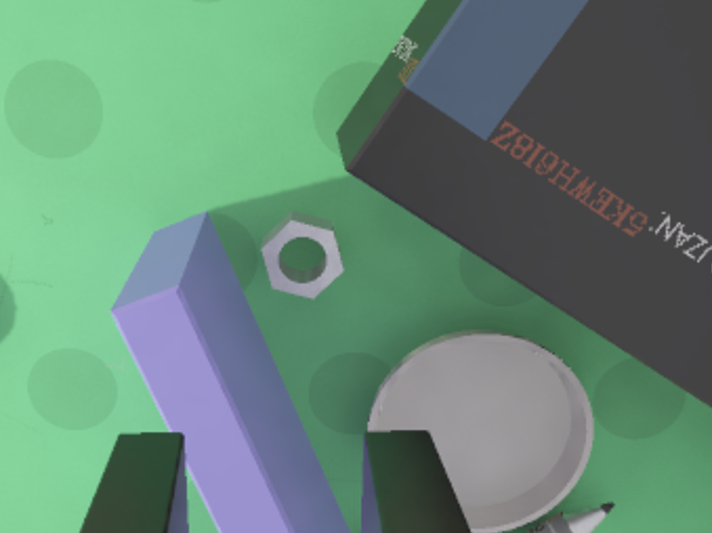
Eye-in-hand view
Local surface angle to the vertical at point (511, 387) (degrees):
90°
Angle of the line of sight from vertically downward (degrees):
19°
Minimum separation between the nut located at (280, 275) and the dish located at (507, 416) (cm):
2.6 cm
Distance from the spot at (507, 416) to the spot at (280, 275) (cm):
6.5 cm
